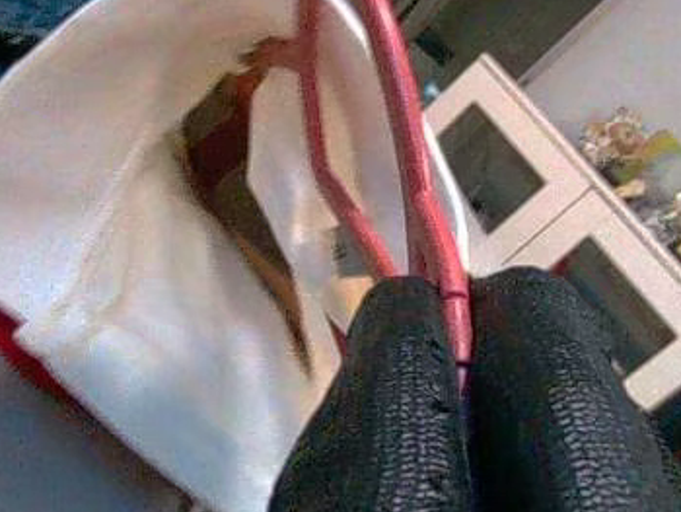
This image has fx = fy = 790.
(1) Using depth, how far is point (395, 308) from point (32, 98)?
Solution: 16.5 cm
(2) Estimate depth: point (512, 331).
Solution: 7.4 cm
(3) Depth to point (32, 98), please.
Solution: 21.1 cm
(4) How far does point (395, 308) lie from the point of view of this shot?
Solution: 7.9 cm
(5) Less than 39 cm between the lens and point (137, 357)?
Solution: yes
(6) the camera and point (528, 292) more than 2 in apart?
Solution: yes
